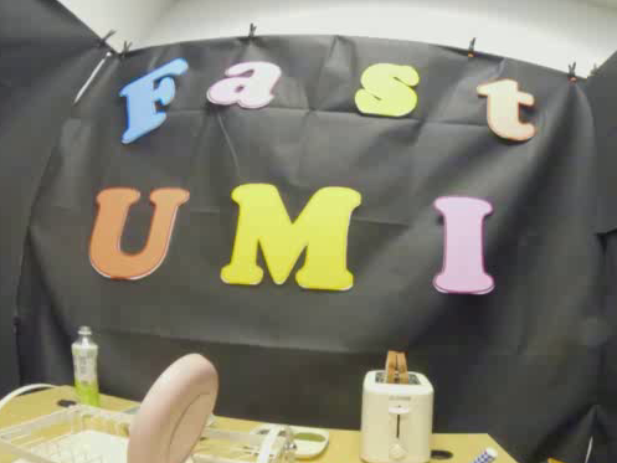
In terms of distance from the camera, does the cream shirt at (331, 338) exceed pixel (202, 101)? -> No cream shirt in view, so I can't say.
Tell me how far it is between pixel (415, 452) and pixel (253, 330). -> 569 millimetres
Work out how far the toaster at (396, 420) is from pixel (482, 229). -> 687 millimetres
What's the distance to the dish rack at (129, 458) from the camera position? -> 338 millimetres
